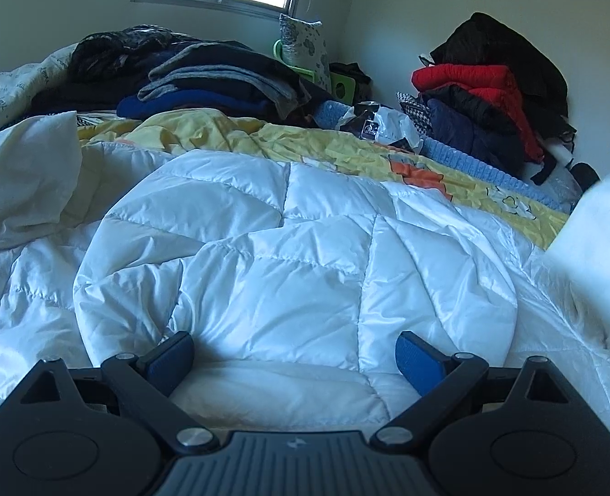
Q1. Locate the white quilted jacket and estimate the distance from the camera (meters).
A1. 292,251, 0.179 meters

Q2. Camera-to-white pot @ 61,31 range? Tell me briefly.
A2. This photo doesn't show any white pot.

